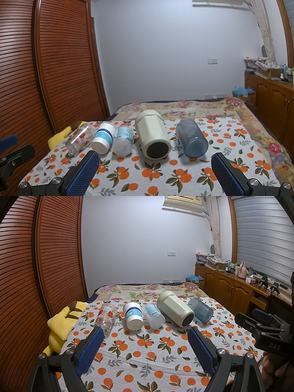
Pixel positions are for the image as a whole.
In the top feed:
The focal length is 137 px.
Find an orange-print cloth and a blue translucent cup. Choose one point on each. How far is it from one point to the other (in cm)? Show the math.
Orange-print cloth: pixel (159, 187), depth ≈ 24.8 cm
Blue translucent cup: pixel (191, 138), depth ≈ 30.7 cm
Gap in the image plane ≈ 12.1 cm
Depth gap = 30.7 - 24.8 = 5.9 cm
Straight-line distance = √(gap in the image plane² + depth gap²) = √(12.1² + 5.9²) = 13.5 cm
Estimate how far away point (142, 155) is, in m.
0.35
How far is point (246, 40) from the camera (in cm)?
170.5
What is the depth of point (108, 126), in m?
0.41
